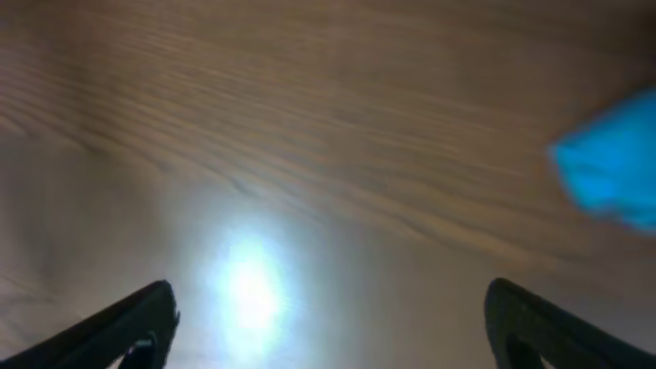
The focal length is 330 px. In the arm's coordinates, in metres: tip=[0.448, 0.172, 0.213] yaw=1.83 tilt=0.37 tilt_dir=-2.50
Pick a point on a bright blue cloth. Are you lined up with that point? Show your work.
Bright blue cloth: pixel (605, 157)
Where the gripper would land: (360, 200)
Gap right in the image: about 0.192 m
Gap up in the image: about 0.042 m
Image right, in the arm's axes = (cos(yaw), sin(yaw)) = (cos(1.83), sin(1.83)) = (-0.256, 0.967)
Image up, in the arm's axes = (-sin(yaw), cos(yaw)) = (-0.967, -0.256)
Move = gap right * image right + gap up * image up = 0.192 * (-0.256, 0.967) + 0.042 * (-0.967, -0.256) = (-0.090, 0.175) m
Goal = tip + move = (0.448, 0.172) + (-0.090, 0.175) = (0.358, 0.347) m
Length of the move = sqrt((-0.090)^2 + 0.175^2) = 0.197 m
Lined up (within 0.02 m)? 0.197 >= 0.02, so no
